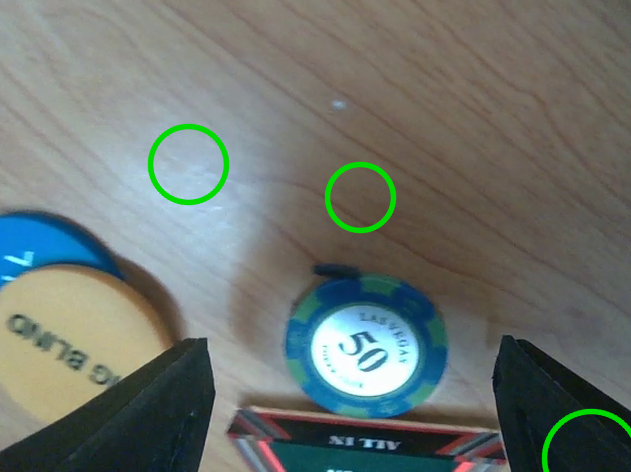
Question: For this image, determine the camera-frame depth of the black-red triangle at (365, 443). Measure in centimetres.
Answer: 11.2 centimeters.

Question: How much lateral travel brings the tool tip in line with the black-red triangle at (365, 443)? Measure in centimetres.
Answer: 0.3 centimeters to the right.

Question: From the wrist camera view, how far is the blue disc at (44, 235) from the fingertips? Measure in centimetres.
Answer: The gap is 8.0 centimeters.

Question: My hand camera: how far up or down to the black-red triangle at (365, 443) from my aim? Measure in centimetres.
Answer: Target offset 3.2 centimeters down.

